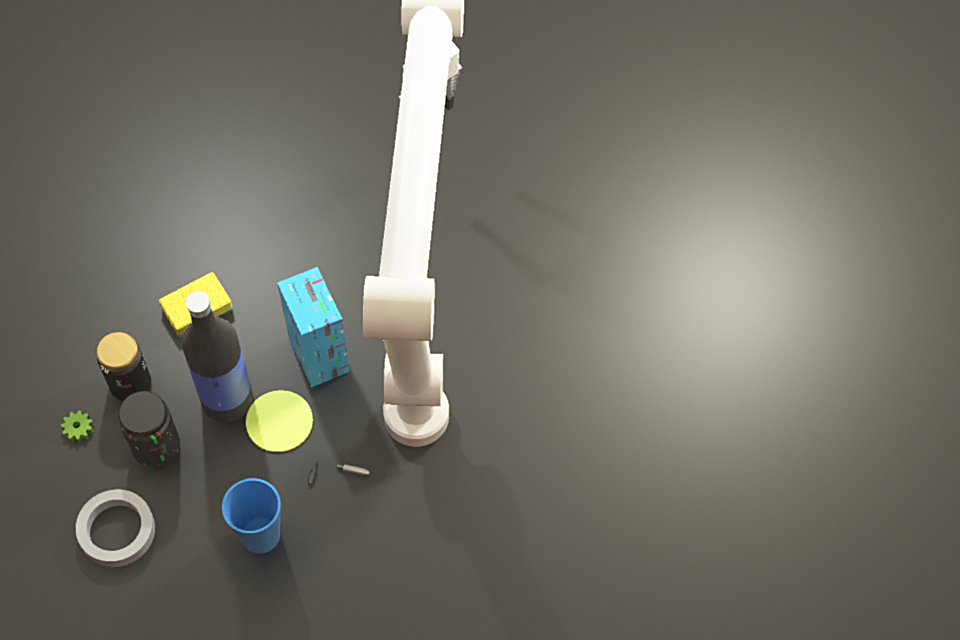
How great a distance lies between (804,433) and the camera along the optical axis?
8.106 ft

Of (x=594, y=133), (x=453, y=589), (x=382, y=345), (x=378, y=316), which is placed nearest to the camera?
(x=378, y=316)

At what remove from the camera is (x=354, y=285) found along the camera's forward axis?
257.8cm

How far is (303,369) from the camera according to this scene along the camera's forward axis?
2.511 m

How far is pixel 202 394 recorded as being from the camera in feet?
7.895

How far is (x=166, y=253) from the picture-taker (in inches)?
102.43

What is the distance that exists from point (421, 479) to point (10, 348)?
25.33 inches

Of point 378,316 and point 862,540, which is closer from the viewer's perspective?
point 378,316

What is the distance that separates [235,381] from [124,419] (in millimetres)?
159

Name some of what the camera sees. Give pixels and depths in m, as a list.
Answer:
- jar (122, 365): 2.389 m
- cup (253, 514): 2.392 m

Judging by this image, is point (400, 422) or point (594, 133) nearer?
point (400, 422)

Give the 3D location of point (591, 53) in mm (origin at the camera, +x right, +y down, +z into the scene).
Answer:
(181, -432, 2775)

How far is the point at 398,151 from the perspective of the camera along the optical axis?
2.079m

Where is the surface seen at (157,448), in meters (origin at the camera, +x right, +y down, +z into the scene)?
(-0.449, 0.179, 2.386)

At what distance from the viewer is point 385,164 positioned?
2.676m

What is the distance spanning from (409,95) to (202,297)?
1.261ft

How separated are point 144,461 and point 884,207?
1.182 m

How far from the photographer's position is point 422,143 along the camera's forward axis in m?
2.075
